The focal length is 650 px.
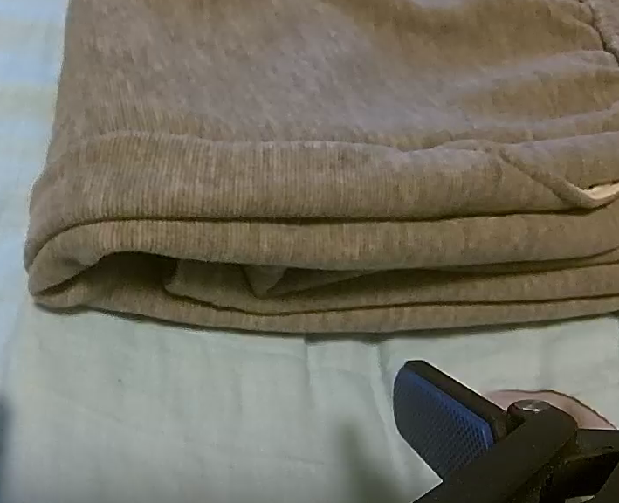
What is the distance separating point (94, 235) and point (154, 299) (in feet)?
0.121

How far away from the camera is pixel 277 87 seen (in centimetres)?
22.4

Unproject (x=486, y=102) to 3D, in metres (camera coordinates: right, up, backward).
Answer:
(0.076, 0.061, -0.268)

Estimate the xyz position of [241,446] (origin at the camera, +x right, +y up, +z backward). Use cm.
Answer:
(-2.0, -6.0, -19.8)

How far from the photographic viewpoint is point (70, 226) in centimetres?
17.8

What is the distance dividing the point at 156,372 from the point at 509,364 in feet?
0.456

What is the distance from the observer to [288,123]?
20.9cm

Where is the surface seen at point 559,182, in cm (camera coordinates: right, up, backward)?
(9.1, 2.3, -22.7)

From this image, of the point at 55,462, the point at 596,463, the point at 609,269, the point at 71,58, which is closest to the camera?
the point at 596,463

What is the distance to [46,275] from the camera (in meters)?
0.187

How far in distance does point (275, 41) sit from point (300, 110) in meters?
0.046

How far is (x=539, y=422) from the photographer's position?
0.093 metres

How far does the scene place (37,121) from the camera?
247mm

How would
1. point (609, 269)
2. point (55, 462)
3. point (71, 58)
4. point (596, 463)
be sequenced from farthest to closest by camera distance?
point (609, 269) → point (71, 58) → point (55, 462) → point (596, 463)

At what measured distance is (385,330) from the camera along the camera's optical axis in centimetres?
23.7

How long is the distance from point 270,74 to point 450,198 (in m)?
0.078

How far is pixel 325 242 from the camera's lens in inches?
7.61

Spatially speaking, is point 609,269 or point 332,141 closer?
point 332,141

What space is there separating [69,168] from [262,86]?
76 mm

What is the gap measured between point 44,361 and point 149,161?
70 millimetres

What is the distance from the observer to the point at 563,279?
25.1cm

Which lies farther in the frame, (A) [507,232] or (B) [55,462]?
(A) [507,232]
